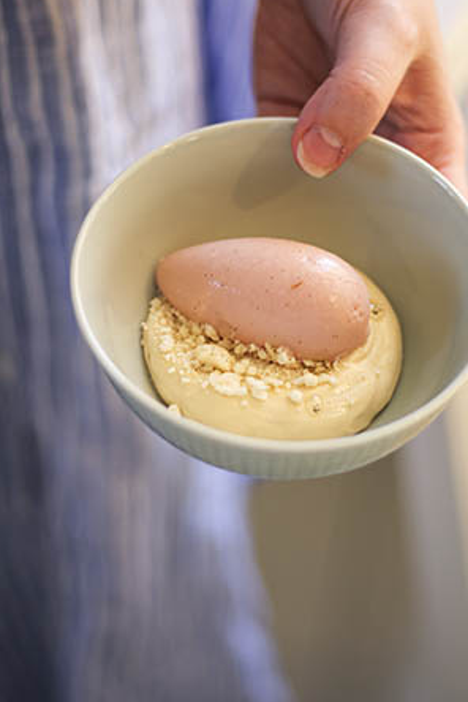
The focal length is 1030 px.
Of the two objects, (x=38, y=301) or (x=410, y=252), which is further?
(x=38, y=301)

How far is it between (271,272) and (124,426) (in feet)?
1.14

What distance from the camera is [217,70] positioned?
69cm

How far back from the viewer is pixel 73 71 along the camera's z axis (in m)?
0.57

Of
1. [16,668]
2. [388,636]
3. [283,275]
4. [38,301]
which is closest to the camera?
[283,275]

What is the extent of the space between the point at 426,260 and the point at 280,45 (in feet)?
0.47

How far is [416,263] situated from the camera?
17.5 inches

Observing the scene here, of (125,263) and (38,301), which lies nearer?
(125,263)

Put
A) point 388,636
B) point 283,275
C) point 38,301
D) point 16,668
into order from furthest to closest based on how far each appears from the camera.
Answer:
point 388,636 > point 16,668 > point 38,301 > point 283,275

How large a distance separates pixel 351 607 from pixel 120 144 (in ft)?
2.93

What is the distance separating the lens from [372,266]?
0.47 m

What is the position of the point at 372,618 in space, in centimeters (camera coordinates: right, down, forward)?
(18, 35, 135)

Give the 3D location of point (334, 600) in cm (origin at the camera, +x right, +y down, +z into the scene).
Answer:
(13, 33, 136)

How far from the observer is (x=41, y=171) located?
0.61 m

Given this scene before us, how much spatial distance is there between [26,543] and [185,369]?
0.50 meters

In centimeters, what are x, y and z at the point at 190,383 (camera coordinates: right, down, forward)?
(-2, 1, 41)

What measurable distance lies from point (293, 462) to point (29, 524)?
1.74 ft

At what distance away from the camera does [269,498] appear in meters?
1.44

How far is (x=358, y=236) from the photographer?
0.46m

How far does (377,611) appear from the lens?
1.35 m

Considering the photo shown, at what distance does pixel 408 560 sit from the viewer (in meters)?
1.38

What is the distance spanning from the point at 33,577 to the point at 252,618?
0.74 ft
